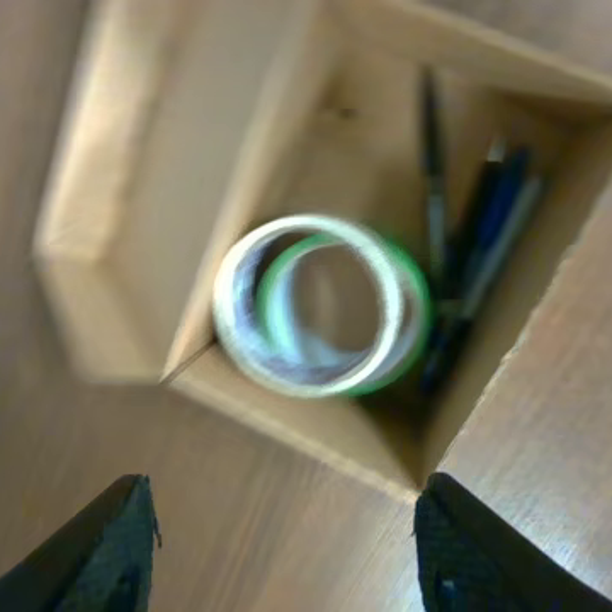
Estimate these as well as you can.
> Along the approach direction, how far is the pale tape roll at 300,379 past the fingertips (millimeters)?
roughly 167 millimeters
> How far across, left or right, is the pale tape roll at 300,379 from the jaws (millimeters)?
right by 2 millimeters
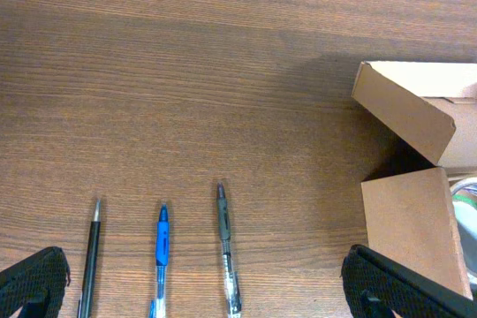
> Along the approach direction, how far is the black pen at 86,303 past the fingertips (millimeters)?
roughly 106 millimeters
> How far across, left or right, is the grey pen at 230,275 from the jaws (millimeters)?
right by 21 millimeters
